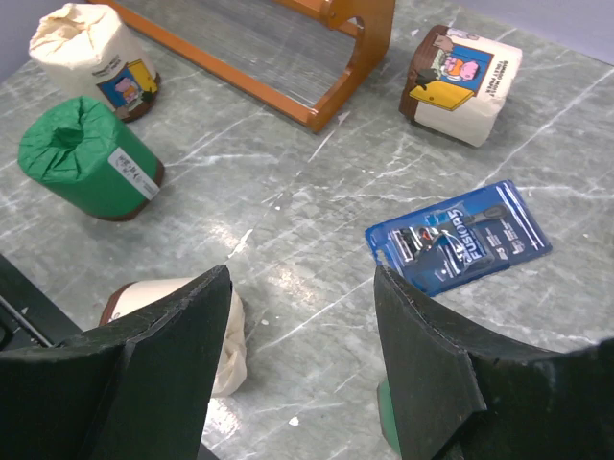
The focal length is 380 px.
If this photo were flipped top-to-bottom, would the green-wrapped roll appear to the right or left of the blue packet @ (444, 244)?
left
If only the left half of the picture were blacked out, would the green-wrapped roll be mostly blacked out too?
yes
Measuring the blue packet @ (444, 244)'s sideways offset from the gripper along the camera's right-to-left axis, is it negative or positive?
negative
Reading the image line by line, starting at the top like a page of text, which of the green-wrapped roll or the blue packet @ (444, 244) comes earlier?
the green-wrapped roll
